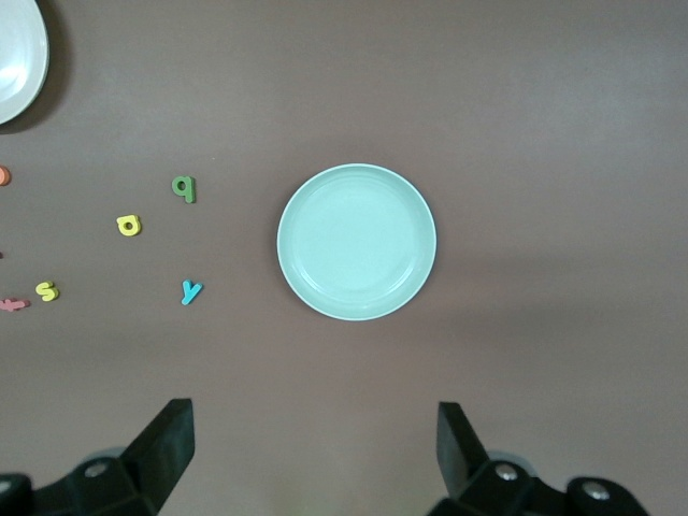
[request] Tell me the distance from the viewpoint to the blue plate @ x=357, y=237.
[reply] 54.0 centimetres
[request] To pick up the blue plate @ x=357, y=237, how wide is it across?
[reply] 19.8 centimetres
